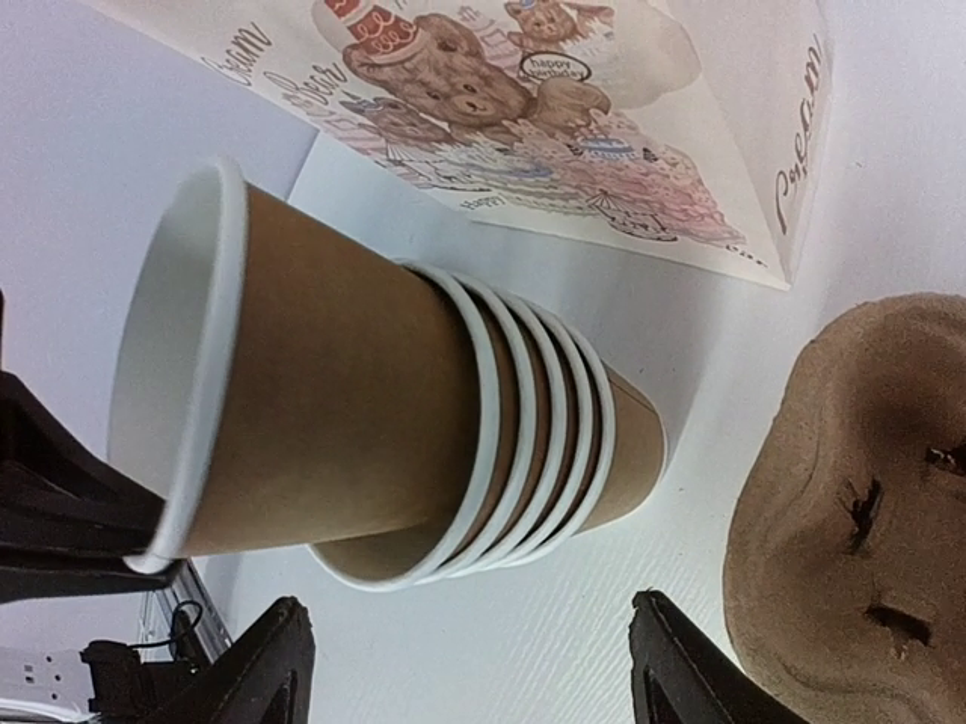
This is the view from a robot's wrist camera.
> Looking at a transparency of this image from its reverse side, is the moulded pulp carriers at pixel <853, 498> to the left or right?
Left.
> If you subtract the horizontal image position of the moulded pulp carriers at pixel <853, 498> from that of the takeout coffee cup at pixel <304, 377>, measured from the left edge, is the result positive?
No.
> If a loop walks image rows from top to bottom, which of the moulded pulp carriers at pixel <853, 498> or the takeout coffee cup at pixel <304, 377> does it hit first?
The takeout coffee cup.
